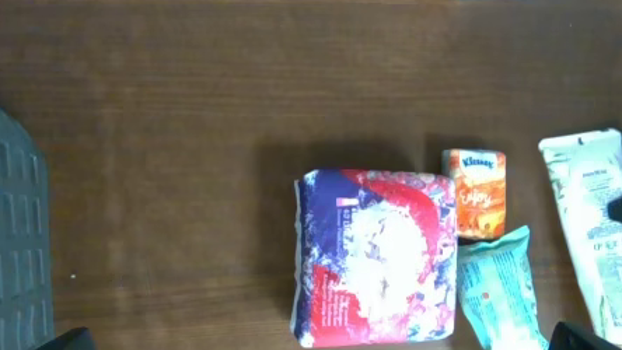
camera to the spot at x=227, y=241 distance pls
15 inches.

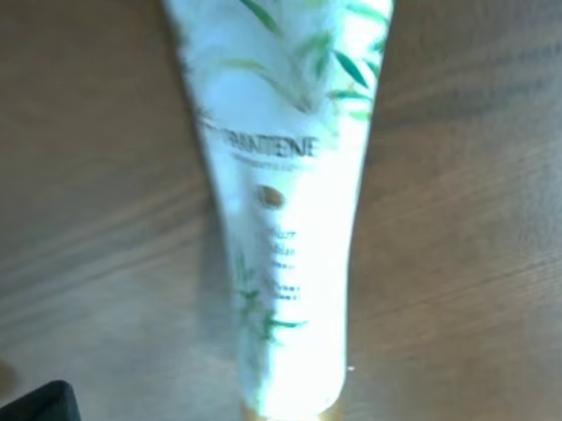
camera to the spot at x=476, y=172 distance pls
7 inches.

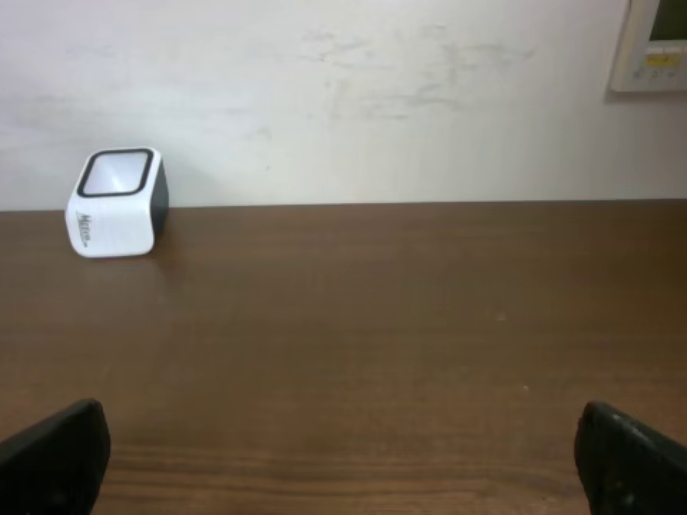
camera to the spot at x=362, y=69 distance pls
21 inches.

